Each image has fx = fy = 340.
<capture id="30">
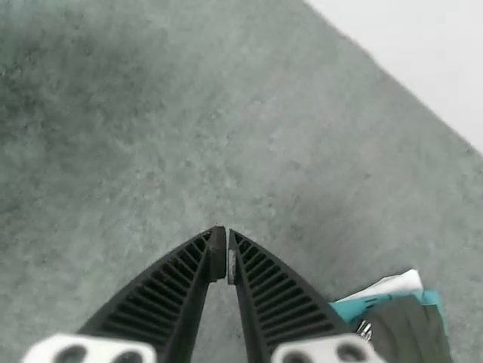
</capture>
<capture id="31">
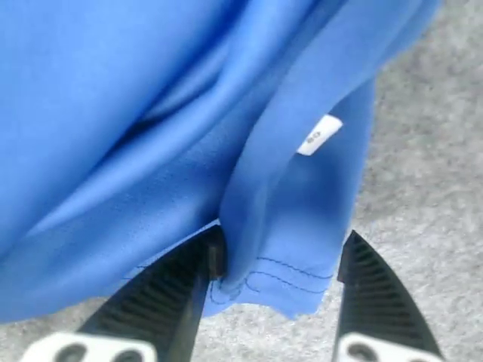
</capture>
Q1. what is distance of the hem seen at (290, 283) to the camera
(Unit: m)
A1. Around 0.133 metres.

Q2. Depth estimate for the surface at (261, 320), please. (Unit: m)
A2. Around 0.159 metres.

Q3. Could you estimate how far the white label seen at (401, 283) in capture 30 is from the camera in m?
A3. Around 0.391 metres.

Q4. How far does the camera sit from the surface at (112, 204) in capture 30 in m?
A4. Around 0.316 metres.

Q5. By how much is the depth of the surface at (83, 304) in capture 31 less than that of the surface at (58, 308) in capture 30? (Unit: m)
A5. 0.131 metres.

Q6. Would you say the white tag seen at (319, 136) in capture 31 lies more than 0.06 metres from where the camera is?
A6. Yes.

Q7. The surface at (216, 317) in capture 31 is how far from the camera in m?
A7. Around 0.157 metres.

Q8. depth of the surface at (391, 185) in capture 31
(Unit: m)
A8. Around 0.126 metres.

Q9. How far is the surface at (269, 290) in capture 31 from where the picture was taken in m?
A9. Around 0.137 metres.

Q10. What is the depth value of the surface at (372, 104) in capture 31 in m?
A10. Around 0.107 metres.

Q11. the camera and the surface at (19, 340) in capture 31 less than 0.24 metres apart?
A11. Yes.

